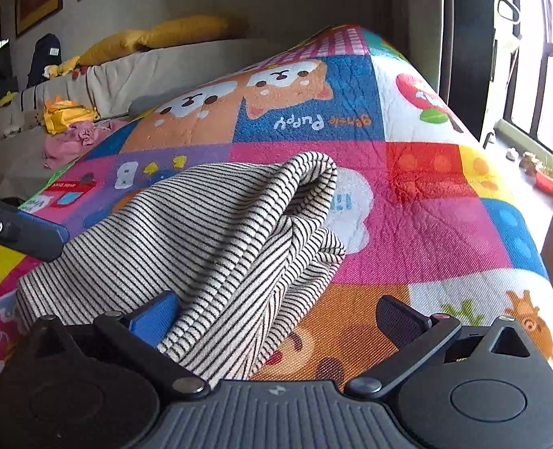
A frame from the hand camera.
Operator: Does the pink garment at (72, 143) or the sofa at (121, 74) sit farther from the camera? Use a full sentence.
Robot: Of the two, the pink garment at (72, 143) and the sofa at (121, 74), the farther is the sofa.
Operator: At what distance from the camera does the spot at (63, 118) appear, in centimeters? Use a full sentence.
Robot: The spot at (63, 118) appears at a camera distance of 107.2cm.
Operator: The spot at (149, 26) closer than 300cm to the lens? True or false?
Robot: true
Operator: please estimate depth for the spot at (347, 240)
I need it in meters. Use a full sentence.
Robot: The spot at (347, 240) sits 0.267m from the camera.
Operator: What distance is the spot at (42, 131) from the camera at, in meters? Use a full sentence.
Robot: In camera coordinates, the spot at (42, 131) has a depth of 1.142m.
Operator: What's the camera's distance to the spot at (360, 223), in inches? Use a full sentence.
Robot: The range from the camera to the spot at (360, 223) is 11.1in.
